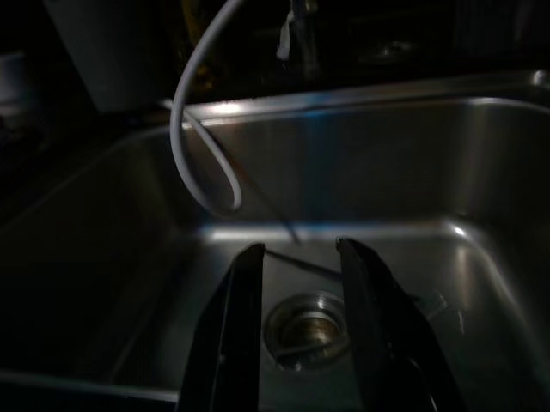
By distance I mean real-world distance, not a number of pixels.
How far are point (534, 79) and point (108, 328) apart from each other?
1.815 feet

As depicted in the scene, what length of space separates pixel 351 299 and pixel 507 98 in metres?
0.374

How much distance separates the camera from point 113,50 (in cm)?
42.3

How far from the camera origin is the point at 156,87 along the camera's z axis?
46.2 centimetres

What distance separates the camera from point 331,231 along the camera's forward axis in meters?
0.498

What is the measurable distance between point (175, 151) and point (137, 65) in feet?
0.633

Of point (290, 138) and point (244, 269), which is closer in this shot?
point (244, 269)

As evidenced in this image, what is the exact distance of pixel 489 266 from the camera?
39.9 centimetres

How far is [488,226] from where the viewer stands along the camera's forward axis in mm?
412

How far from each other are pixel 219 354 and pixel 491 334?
14.83 inches

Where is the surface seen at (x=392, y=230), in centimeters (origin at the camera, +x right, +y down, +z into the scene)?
(16.0, 4.3, 47.2)

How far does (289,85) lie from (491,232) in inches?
12.07

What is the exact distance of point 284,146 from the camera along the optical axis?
449mm

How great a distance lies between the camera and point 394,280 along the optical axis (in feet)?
0.277

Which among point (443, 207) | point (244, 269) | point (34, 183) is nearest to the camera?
point (244, 269)

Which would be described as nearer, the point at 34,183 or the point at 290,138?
the point at 34,183

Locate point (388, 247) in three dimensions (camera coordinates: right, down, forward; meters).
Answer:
(0.153, 0.066, 0.465)

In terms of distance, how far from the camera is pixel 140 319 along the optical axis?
0.436 metres

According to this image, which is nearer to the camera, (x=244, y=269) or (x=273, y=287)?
(x=244, y=269)

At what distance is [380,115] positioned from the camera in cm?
40.5

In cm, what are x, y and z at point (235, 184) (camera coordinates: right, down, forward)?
(-4.8, -1.8, 42.5)

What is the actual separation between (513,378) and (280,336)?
0.745ft

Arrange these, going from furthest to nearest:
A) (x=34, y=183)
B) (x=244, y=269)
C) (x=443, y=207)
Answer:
(x=443, y=207)
(x=34, y=183)
(x=244, y=269)
